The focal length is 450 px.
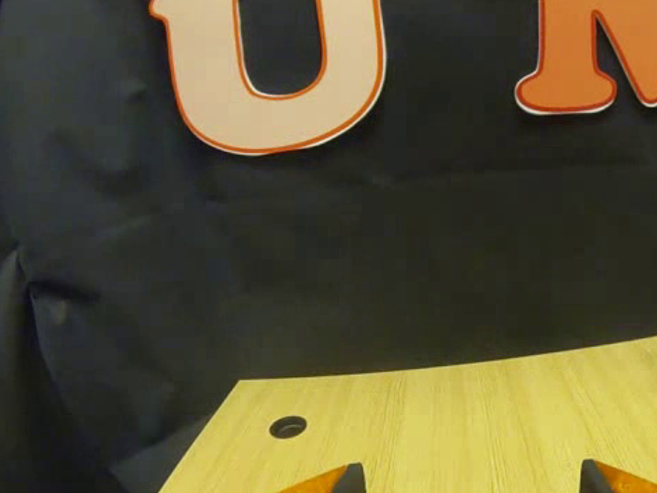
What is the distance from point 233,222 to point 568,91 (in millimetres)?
511

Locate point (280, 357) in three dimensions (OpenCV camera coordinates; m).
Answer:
(-0.091, 0.214, 0.762)

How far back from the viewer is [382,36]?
50.2 cm

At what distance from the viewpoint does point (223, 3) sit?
1.744 feet

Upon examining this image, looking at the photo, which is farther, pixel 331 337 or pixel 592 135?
pixel 331 337

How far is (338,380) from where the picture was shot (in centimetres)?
73.2

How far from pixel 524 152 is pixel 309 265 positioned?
1.162ft

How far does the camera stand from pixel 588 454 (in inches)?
16.05

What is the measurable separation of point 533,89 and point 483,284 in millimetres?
319

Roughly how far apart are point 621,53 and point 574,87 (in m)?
0.088

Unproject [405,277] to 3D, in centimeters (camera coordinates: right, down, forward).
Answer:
(11.1, 5.1, 63.8)

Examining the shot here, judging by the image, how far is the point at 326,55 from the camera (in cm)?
52.9

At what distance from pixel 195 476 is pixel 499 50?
75.8 centimetres

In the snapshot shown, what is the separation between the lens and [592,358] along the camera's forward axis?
1.961 feet

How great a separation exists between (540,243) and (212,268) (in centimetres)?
50.8

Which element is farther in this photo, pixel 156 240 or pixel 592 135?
pixel 156 240

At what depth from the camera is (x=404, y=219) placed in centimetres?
60.0

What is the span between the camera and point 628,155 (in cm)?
48.2

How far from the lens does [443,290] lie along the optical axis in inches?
24.84

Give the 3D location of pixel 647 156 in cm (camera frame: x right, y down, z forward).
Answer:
(41.4, -15.0, 47.5)

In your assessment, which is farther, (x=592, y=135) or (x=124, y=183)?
(x=124, y=183)
